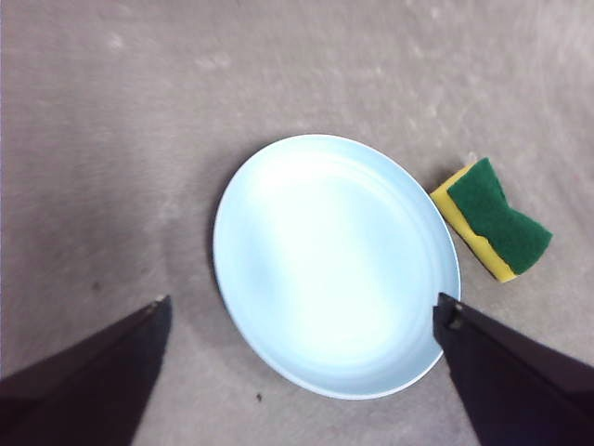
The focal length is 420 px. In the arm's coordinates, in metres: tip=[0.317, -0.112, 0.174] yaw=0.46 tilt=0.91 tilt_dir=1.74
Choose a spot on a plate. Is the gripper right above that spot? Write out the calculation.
Plate: at (334, 261)
Where the gripper would land: (215, 383)
Gap right in the image: about 0.082 m
Gap up in the image: about 0.092 m
Image right, in the arm's axes = (cos(yaw), sin(yaw)) = (cos(0.46), sin(0.46)) = (0.896, 0.444)
Image up, in the arm's axes = (-sin(yaw), cos(yaw)) = (-0.444, 0.896)
Move = gap right * image right + gap up * image up = 0.082 * (0.896, 0.444) + 0.092 * (-0.444, 0.896) = (0.033, 0.119) m
New position = tip + move = (0.317, -0.112) + (0.033, 0.119) = (0.350, 0.007) m
Distance to move = sqrt(0.033^2 + 0.119^2) = 0.123 m
Lined up (within 0.02 m)? 0.123 >= 0.02, so no
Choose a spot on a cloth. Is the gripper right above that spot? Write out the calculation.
Cloth: at (497, 224)
Where the gripper would land: (215, 383)
Gap right in the image: about 0.232 m
Gap up in the image: about 0.142 m
Image right, in the arm's axes = (cos(yaw), sin(yaw)) = (cos(0.46), sin(0.46)) = (0.896, 0.444)
Image up, in the arm's axes = (-sin(yaw), cos(yaw)) = (-0.444, 0.896)
Move = gap right * image right + gap up * image up = 0.232 * (0.896, 0.444) + 0.142 * (-0.444, 0.896) = (0.145, 0.230) m
New position = tip + move = (0.317, -0.112) + (0.145, 0.230) = (0.462, 0.118) m
Distance to move = sqrt(0.145^2 + 0.230^2) = 0.272 m
Lined up (within 0.02 m)? 0.272 >= 0.02, so no
